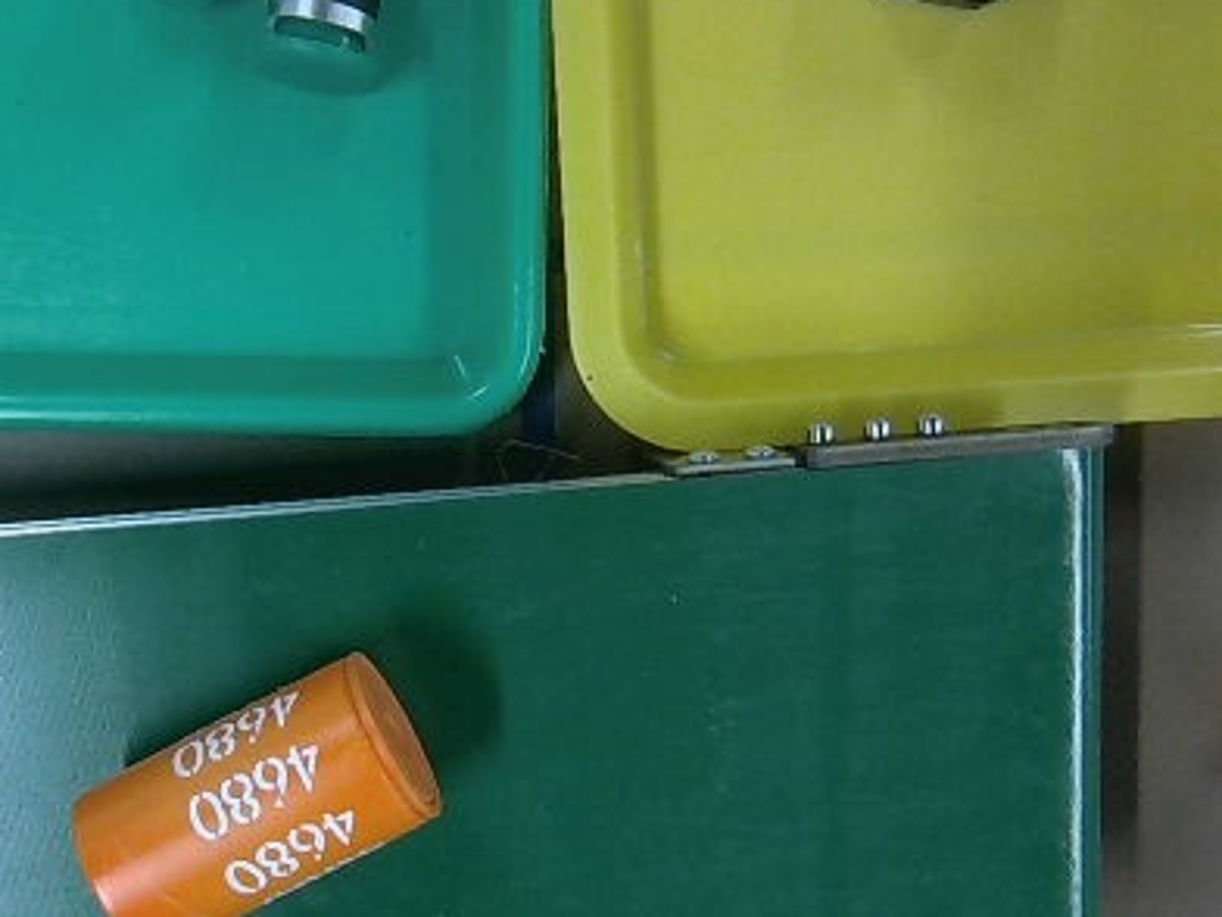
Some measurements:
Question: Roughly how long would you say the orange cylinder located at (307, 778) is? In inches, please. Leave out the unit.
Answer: 3.5

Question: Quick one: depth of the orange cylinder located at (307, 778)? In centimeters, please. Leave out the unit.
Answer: 35.0

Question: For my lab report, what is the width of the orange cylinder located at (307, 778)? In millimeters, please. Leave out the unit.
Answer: 46

